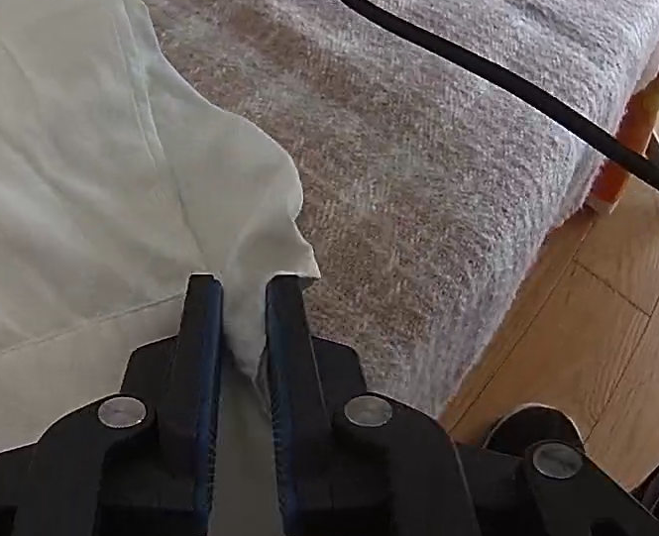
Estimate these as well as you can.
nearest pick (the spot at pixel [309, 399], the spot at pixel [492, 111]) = The spot at pixel [309, 399].
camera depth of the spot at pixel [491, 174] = 18.1 cm.
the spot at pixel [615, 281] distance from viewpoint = 68.2 cm.
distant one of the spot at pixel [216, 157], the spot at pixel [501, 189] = The spot at pixel [501, 189].
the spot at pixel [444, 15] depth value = 22.1 cm.
